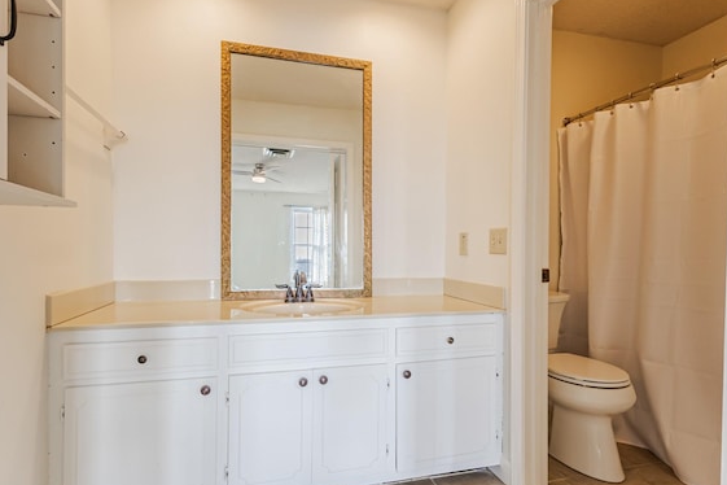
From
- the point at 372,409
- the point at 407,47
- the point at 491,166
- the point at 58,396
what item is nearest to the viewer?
the point at 58,396

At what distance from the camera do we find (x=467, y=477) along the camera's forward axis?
1.76 metres

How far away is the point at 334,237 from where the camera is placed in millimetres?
2079

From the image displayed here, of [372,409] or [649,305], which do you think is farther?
[649,305]

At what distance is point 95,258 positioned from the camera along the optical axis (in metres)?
1.57

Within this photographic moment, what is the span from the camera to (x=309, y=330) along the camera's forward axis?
4.91ft

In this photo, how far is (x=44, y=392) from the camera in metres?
1.20

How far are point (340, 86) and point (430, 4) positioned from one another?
73 cm

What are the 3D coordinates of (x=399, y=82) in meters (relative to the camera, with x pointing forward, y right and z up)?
(2.21, 0.20, 0.91)

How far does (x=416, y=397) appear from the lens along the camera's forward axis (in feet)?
5.35

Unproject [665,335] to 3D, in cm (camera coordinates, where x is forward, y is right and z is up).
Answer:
(197, 152, -47)

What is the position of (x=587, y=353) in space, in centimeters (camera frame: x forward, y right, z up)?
(243, 141, -70)

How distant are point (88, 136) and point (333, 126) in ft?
3.70

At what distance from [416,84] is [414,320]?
139 cm

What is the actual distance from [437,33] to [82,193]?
6.63 ft

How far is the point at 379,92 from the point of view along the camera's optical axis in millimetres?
2177

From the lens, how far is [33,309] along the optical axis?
3.71 ft

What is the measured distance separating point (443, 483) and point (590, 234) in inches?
62.7

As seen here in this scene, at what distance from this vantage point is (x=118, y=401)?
1285 mm

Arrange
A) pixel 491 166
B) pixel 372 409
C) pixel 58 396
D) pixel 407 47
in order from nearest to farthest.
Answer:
pixel 58 396 < pixel 372 409 < pixel 491 166 < pixel 407 47

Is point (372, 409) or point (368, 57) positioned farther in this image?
point (368, 57)

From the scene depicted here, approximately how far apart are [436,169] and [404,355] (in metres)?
1.15
